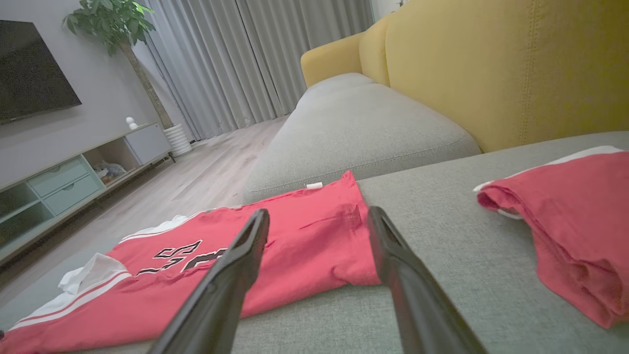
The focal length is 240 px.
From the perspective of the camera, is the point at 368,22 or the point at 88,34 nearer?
the point at 88,34

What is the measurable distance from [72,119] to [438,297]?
306.7 centimetres

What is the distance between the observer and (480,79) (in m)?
0.478

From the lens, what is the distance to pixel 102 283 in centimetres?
26.7

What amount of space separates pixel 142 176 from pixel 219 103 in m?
1.485

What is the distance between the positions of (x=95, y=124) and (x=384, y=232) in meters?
3.152

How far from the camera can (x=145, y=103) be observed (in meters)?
2.924

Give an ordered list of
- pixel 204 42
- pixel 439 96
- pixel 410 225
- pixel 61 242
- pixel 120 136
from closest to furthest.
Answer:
pixel 410 225 < pixel 439 96 < pixel 61 242 < pixel 120 136 < pixel 204 42

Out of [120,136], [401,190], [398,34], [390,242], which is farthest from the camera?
[120,136]

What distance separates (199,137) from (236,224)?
390.5cm

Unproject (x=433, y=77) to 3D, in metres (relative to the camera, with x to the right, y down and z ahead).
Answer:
(0.348, -0.350, 0.705)

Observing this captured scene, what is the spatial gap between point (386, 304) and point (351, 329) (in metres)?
0.030

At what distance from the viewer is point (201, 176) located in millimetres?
2013

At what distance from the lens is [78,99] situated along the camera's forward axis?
2.089 m

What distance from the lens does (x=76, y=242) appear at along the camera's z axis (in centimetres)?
155.9

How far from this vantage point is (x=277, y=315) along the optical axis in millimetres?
188

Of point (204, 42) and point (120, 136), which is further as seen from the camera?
point (204, 42)

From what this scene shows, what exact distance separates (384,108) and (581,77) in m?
0.444

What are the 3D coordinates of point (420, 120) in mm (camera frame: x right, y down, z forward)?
(255, -184, 583)

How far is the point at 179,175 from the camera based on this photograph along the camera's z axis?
225.5cm

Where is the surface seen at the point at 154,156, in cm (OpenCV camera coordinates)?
(-168.4, -42.5, 251.6)

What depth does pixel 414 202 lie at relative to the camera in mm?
268

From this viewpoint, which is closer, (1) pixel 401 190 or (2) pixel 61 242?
(1) pixel 401 190
